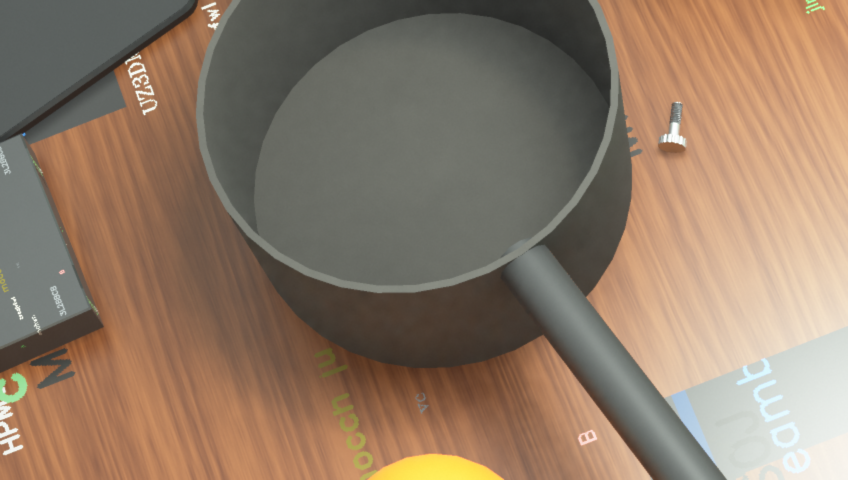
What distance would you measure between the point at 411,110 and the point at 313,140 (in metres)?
0.044

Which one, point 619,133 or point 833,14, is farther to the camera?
point 833,14

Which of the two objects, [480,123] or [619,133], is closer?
[619,133]

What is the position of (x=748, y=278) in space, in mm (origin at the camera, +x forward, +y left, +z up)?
(1270, -134, -16)

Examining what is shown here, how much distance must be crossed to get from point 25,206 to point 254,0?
0.457 feet

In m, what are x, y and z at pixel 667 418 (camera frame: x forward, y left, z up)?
(1.136, -0.090, -0.066)

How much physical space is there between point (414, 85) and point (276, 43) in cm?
6.6

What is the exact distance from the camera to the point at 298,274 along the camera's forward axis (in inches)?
47.32

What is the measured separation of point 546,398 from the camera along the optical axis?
1.263 m

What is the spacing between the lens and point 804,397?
4.091 ft

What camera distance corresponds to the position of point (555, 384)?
1.265m

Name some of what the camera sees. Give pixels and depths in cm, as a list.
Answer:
- pot [437,184]: 130.1 cm

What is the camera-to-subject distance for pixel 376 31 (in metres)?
1.333

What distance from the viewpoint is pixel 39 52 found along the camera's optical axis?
4.423ft

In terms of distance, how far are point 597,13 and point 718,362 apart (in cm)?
15.4

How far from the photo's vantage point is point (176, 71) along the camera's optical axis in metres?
1.344

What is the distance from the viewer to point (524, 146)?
1.302 metres

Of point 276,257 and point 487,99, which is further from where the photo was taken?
point 487,99
